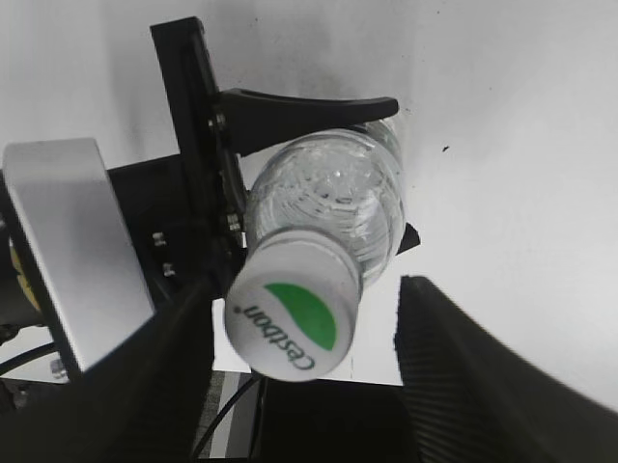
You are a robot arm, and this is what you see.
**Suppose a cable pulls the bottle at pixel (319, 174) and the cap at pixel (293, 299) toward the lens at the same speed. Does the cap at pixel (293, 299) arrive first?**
yes

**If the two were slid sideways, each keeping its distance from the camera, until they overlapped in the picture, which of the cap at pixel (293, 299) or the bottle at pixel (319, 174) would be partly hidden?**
the bottle

